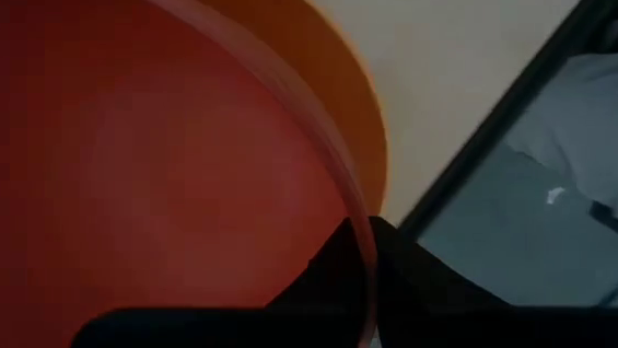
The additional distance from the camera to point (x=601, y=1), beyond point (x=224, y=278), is 1.9 inches.
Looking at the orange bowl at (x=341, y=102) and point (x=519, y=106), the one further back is point (x=519, y=106).
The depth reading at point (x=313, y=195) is 4.8 inches.
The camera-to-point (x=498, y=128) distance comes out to 8.6 inches.
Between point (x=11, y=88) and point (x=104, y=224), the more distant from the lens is point (x=104, y=224).
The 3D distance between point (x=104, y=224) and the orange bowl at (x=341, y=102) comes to 4.7 inches.
